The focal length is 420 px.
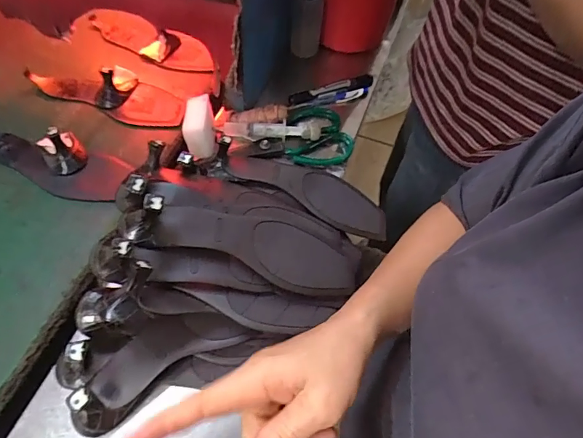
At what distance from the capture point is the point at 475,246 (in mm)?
281

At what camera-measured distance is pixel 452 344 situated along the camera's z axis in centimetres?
26.0

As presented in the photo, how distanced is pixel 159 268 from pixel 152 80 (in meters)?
0.390

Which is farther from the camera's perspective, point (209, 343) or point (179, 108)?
point (179, 108)

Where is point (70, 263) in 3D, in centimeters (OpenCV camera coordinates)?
(-25.7, 5.1, 48.8)

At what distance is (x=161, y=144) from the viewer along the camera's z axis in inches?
18.32

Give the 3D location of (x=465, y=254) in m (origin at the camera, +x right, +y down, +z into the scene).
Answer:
(0.118, 0.024, 0.283)

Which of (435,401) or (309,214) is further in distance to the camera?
(309,214)

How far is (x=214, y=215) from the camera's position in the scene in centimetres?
43.2

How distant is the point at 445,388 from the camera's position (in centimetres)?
25.4

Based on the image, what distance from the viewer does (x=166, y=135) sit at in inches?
23.44

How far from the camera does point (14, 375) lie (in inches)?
16.38

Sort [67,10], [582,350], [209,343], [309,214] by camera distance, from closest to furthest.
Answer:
[582,350]
[209,343]
[309,214]
[67,10]

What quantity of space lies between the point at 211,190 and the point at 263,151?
0.118m

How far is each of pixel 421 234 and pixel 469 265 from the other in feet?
0.445

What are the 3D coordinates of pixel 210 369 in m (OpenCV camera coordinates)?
(-0.079, 0.147, 0.409)

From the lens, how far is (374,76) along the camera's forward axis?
2.193ft

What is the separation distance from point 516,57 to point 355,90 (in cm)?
22.1

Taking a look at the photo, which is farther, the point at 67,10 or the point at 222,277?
the point at 67,10

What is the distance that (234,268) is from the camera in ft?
1.370

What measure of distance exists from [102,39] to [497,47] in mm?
602

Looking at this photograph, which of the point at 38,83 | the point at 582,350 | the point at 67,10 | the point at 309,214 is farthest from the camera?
the point at 38,83

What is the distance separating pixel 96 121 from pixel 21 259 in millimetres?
221
